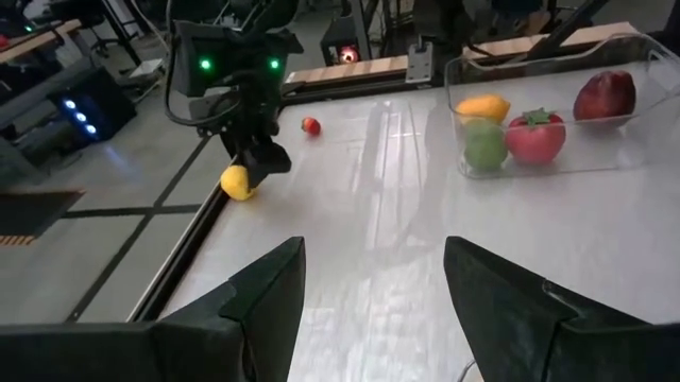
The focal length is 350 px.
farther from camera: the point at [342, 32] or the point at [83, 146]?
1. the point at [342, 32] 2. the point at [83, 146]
2
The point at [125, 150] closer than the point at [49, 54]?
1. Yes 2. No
1
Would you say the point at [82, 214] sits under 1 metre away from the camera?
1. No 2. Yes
1
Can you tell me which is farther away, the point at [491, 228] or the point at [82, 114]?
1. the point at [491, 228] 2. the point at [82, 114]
2
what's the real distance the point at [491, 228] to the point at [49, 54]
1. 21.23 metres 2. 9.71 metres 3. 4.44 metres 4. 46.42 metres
3
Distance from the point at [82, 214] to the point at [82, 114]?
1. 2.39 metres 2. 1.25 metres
2
